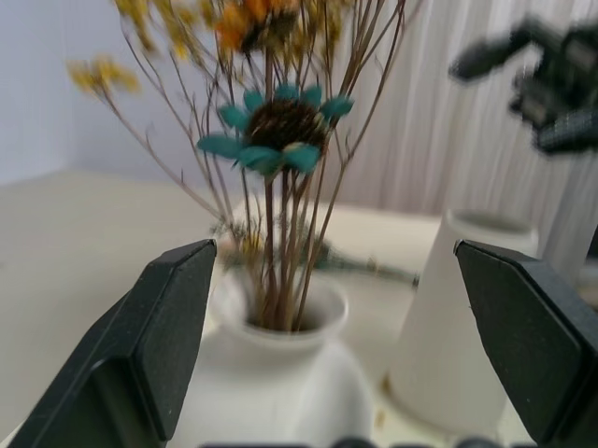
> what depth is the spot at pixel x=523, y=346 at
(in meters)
0.074 meters
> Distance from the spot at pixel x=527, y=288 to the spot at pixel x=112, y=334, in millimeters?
78 millimeters
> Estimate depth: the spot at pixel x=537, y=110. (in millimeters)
244 millimeters
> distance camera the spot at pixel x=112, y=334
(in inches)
2.4 inches
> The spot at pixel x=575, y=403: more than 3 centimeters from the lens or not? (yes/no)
yes
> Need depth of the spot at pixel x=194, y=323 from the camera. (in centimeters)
8.5 centimeters
